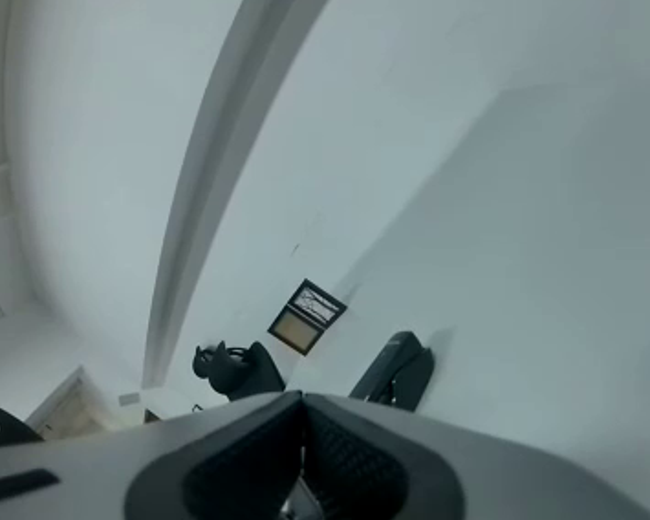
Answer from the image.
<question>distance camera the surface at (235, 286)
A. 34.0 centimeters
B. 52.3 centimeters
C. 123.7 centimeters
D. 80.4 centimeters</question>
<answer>C</answer>
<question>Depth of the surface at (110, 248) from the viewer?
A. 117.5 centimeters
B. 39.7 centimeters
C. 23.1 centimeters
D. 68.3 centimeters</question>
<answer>A</answer>
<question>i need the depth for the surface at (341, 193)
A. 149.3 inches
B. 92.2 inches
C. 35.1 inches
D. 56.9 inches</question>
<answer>C</answer>
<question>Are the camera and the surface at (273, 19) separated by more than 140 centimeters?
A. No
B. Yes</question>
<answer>A</answer>
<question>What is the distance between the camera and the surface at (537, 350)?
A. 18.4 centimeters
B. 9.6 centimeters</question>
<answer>A</answer>
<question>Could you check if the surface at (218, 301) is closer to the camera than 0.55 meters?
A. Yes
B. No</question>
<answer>B</answer>
